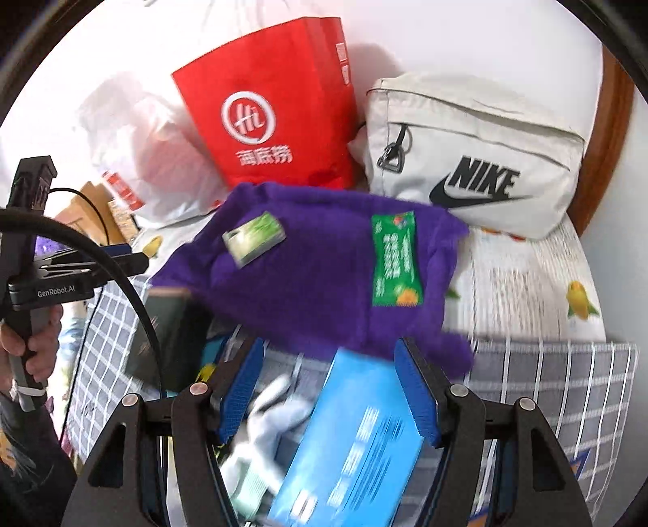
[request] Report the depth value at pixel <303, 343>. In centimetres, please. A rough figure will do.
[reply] ~23 cm
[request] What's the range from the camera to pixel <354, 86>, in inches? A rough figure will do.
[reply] ~12 in
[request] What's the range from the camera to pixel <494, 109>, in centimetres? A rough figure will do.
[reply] ~20 cm
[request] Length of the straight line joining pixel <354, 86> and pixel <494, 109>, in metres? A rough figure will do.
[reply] ~0.22 m
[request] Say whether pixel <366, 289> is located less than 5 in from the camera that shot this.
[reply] no
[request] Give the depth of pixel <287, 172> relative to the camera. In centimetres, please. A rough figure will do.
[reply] ~34 cm
